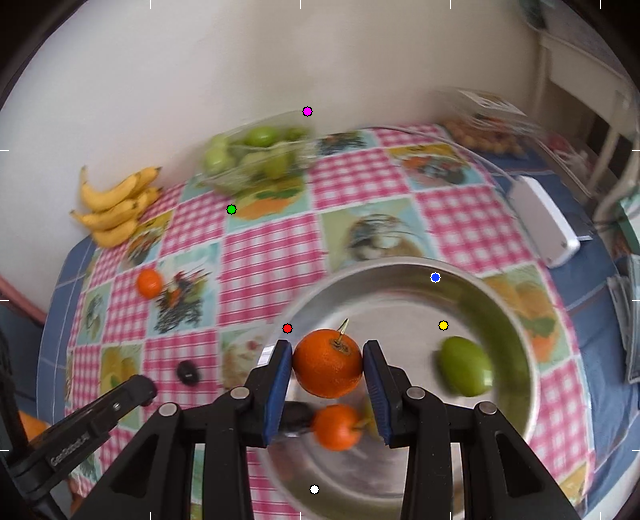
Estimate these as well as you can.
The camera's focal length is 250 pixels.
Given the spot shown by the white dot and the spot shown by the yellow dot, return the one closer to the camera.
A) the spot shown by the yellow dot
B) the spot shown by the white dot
B)
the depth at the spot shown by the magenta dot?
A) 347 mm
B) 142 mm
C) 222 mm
A)
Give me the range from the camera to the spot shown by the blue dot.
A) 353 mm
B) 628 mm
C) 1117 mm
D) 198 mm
D)
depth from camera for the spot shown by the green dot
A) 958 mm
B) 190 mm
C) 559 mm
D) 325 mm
D)
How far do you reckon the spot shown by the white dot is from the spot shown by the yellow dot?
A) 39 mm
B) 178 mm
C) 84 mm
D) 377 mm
B)
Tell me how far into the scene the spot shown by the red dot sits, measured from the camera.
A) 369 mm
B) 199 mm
B)
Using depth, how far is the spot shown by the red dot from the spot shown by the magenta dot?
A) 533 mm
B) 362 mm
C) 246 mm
B)
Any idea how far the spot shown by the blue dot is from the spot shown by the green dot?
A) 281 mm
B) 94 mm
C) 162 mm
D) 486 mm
A)
